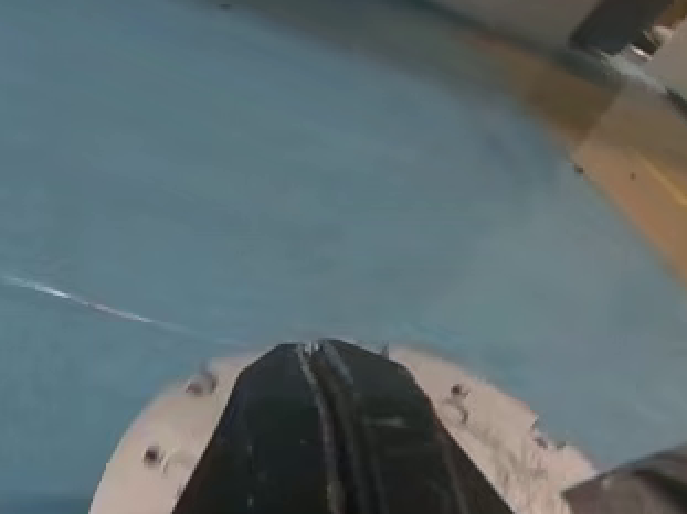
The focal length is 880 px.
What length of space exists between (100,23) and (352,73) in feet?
0.54

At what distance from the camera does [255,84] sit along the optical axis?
411mm

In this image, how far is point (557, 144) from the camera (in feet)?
1.94

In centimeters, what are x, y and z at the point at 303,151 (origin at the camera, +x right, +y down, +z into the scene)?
(-1.8, -4.5, 37.9)

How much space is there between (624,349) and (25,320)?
26.3cm

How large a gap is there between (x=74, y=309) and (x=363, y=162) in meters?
0.21

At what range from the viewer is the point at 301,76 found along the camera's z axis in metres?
0.45

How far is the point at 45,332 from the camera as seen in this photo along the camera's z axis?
0.680ft

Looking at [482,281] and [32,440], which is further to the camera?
[482,281]

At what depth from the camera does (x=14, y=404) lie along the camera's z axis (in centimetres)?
18.4

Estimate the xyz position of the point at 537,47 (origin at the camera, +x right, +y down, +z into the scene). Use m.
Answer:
(0.166, -0.182, 0.798)

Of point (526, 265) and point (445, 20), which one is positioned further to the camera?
point (445, 20)

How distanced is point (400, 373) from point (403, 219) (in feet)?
0.95

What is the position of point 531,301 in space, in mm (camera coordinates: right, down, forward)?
(76, 19, 374)

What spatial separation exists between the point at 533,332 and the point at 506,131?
0.774 ft

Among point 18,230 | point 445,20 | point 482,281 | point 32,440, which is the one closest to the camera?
point 32,440

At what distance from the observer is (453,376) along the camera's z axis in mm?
170

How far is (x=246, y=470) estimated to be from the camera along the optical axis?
0.233 ft

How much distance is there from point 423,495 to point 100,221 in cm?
20.7

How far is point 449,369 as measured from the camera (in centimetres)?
17.1

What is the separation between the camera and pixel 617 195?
56.6 cm

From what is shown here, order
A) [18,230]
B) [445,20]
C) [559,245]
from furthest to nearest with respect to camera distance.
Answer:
[445,20], [559,245], [18,230]
